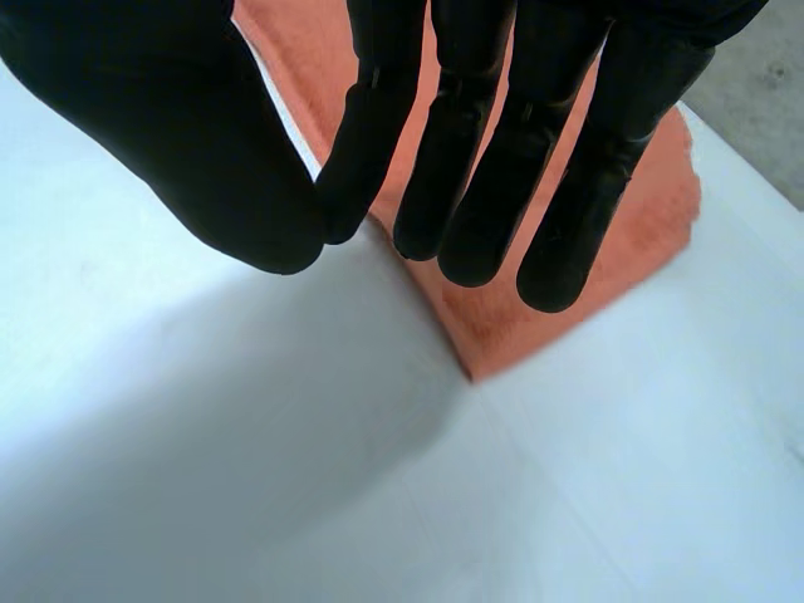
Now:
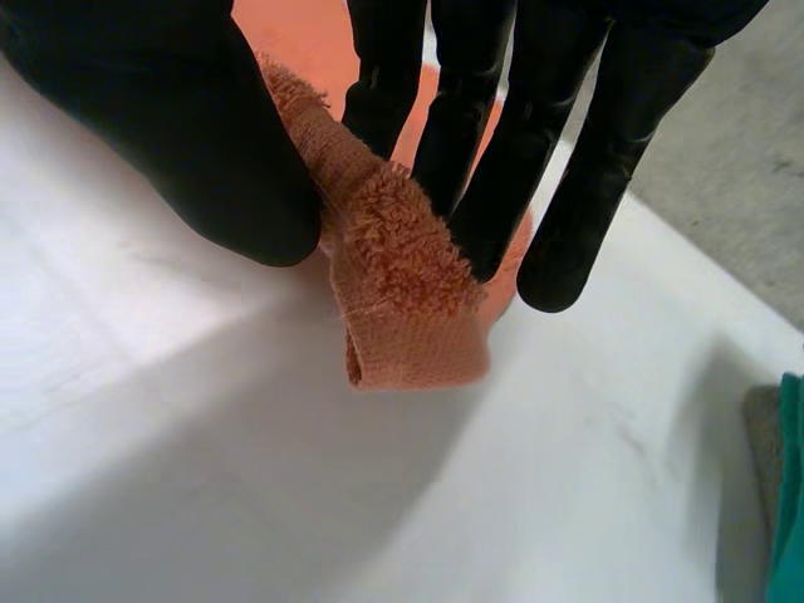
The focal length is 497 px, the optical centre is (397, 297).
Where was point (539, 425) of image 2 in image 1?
[724, 433]
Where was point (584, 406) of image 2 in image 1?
[760, 421]
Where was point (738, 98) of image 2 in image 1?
out of view
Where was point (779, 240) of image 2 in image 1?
out of view
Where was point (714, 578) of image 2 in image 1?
out of view
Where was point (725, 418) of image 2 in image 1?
out of view
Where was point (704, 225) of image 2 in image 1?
out of view
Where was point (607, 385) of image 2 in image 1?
[778, 403]
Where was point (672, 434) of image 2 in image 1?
out of view
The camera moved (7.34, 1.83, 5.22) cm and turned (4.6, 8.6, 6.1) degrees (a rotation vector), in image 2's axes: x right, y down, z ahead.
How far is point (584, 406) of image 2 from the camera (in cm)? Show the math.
Match in image 1: (760, 421)
Lens distortion: small
Without the rotation = (760, 421) rotated by (-4.6, -8.6, -6.1) degrees = (674, 418)
Shift in x = 674 − 584 = 90 px
Pixels from centre = 674 − 397 = 277 px
Depth = (focal length × move right − pixels from centre × move ahead) ÷ shift = (497 × 7.34 − 277 × 5.22) ÷ 90 = (3647.98 − 1445.94) ÷ 90 = 2202.04 ÷ 90 = 24.5 cm
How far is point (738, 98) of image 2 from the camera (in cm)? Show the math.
Match in image 1: out of view, so can't triangulate
Estimated depth ≈ 47.6 cm
